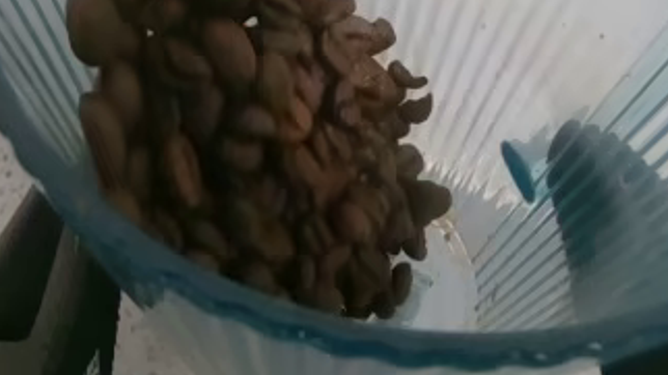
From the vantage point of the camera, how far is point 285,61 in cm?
11.5

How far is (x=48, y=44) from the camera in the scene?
0.090 m

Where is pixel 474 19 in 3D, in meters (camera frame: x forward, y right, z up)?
(0.143, 0.029, 0.035)

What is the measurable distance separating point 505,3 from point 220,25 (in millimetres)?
63

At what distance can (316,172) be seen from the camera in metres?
0.116

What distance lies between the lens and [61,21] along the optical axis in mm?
94

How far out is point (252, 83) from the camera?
112 mm

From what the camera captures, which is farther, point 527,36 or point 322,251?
point 527,36

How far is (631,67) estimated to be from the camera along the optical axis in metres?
0.125

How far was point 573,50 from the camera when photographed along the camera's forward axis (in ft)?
0.438

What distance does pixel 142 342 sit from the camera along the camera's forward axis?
23.9 cm

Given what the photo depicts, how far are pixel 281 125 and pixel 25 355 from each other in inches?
2.19

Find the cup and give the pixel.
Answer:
[463,143]

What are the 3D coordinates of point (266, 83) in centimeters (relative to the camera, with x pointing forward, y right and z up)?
(11.3, -1.2, 1.7)

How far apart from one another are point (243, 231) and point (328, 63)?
1.35 inches

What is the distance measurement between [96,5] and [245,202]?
0.039 meters

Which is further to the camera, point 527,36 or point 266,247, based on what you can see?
point 527,36
